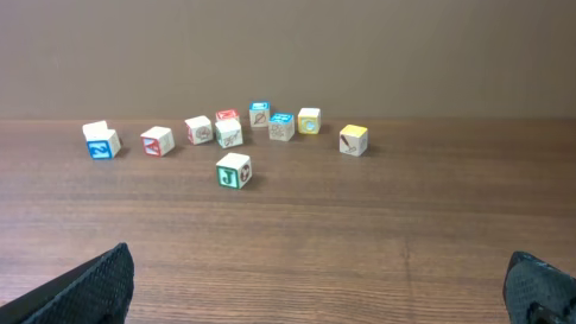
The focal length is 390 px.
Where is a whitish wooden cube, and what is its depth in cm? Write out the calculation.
Pixel: (158, 139)
Opposite edges: (154, 126), (161, 156)
Apparent span = √((161 − 154)² + (156 − 126)²) = 31 px
Real span ≈ 4.4 cm
Distance = focal length × real span / apparent span = 390 × 4.4 / 31 = 55.4 cm
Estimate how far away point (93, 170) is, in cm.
50.5
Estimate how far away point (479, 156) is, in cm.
51.8
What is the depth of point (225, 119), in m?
0.574
